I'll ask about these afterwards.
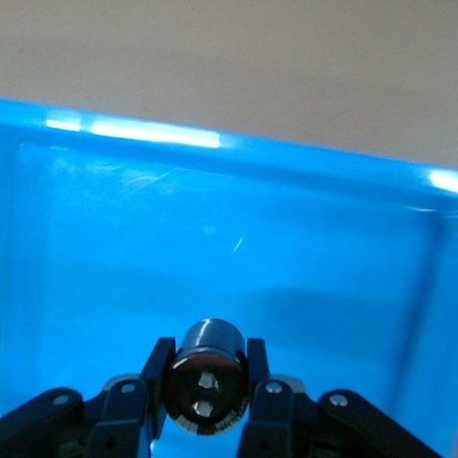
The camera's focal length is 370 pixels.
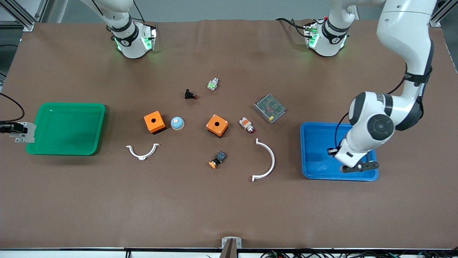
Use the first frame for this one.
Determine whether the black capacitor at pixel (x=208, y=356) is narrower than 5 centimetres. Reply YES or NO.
YES.
